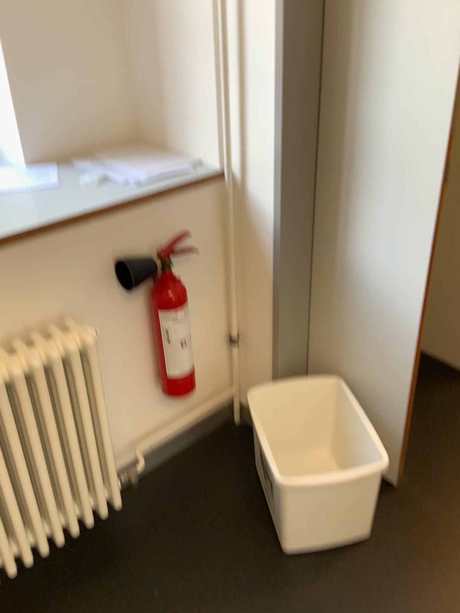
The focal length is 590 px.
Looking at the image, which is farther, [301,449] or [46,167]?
[301,449]

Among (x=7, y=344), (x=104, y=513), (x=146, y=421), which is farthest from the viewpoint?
(x=146, y=421)

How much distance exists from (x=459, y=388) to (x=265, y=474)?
1.05 meters

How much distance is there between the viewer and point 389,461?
188 centimetres

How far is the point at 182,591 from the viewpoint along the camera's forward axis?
1.63 m

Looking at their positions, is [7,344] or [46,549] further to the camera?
[46,549]

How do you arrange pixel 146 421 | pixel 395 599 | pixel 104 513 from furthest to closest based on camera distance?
pixel 146 421 > pixel 104 513 > pixel 395 599

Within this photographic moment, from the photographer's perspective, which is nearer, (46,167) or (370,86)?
(370,86)

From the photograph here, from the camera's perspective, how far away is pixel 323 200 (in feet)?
5.62

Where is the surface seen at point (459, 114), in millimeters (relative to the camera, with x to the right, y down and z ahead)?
(797, -666, 2012)

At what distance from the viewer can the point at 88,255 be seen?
1570mm

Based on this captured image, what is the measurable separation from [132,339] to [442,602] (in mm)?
1115

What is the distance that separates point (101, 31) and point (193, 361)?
3.62 ft

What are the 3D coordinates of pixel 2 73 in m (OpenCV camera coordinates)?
(-0.67, -0.69, 1.72)

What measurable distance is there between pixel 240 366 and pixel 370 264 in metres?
0.68

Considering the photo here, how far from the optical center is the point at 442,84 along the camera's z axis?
1325 millimetres

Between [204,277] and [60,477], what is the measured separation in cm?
73

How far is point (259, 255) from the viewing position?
71.4 inches

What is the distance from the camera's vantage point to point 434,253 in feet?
7.39

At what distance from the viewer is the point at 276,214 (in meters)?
1.66

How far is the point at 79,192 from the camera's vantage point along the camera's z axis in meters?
1.58

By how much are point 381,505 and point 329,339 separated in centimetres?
54

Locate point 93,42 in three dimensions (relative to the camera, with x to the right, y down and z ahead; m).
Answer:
(-0.43, -0.83, 1.83)
